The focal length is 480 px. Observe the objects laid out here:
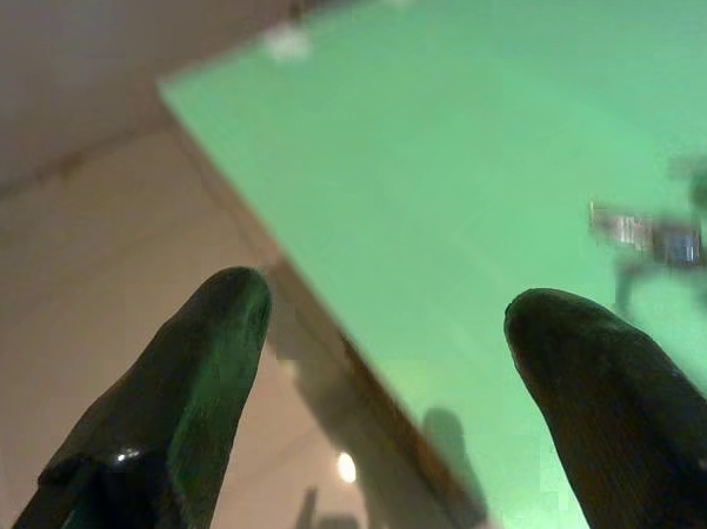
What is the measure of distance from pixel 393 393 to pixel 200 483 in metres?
0.150

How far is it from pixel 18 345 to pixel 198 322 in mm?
961

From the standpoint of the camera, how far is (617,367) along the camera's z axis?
67 mm

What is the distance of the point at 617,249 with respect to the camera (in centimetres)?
24.0

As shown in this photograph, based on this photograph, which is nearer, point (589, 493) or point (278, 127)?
point (589, 493)

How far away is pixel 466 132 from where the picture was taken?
0.318m

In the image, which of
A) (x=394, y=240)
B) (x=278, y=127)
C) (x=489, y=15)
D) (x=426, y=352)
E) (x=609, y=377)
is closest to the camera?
(x=609, y=377)

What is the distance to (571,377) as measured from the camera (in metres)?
0.078

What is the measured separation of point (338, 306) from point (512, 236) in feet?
0.334

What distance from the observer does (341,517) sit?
681 mm

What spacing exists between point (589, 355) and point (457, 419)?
137mm

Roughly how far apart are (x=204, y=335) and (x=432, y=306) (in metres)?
0.175

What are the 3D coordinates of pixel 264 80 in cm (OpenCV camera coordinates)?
(-7.5, -15.4, 39.6)

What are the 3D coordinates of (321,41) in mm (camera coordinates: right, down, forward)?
(-29, -202, 426)

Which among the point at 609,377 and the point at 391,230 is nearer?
the point at 609,377

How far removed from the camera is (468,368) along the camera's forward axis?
0.696 feet

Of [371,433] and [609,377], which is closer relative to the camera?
[609,377]

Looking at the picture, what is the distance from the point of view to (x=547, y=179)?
0.279 meters

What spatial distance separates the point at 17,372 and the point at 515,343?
37.66 inches

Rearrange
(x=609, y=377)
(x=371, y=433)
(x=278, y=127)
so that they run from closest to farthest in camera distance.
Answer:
1. (x=609, y=377)
2. (x=278, y=127)
3. (x=371, y=433)

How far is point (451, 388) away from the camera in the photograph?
8.17 inches

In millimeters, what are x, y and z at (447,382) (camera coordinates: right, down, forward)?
(42, 53, 209)

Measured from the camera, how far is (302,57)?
1.355ft
